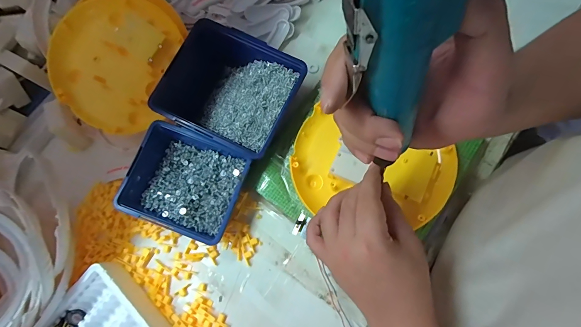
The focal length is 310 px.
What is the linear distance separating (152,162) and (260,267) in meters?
0.211

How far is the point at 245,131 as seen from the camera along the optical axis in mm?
396

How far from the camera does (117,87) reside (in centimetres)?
43.8

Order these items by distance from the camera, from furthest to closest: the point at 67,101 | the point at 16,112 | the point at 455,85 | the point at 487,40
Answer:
the point at 16,112
the point at 67,101
the point at 455,85
the point at 487,40

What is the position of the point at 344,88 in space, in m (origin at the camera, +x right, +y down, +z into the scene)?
(0.030, -0.042, 0.171)

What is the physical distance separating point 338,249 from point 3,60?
1.773 ft

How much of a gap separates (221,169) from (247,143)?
47mm

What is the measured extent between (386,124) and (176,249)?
1.116 ft

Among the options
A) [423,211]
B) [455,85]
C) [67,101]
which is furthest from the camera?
[67,101]

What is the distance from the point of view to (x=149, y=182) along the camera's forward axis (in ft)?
1.341

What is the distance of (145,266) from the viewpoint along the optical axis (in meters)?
0.412

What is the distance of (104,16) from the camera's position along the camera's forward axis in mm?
427

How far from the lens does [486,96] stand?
0.572 ft

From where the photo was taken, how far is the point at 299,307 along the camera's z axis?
1.203 feet

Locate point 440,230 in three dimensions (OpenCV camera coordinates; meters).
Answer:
(0.178, 0.080, 0.366)

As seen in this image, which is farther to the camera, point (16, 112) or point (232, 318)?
point (16, 112)

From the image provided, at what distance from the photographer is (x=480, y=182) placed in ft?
1.226

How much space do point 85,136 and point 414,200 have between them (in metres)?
0.474

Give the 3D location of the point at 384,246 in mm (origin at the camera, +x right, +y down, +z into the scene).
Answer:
(77, 68, 252)

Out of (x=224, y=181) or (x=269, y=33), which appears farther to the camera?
(x=269, y=33)

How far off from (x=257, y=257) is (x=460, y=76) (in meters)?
0.309

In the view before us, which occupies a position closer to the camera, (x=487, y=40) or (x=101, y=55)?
(x=487, y=40)

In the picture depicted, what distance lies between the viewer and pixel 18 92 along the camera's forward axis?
46.8 centimetres
